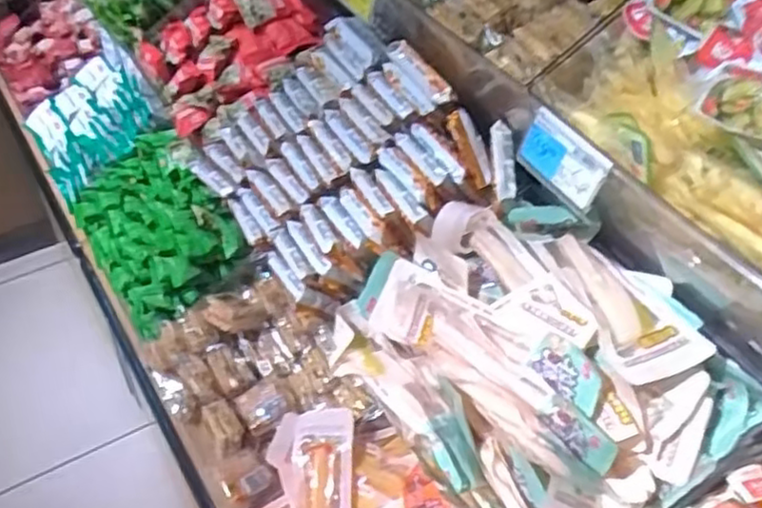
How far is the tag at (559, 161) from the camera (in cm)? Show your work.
Opposite edges: (526, 130), (599, 190)
True size ≈ 7.3 cm
Apparent size = √((599 - 526)² + (190 - 130)²) = 94 px
Focal length ≈ 690 px
Depth = focal length × true size / apparent size = 690 × 7.3 / 94 = 53.6 cm
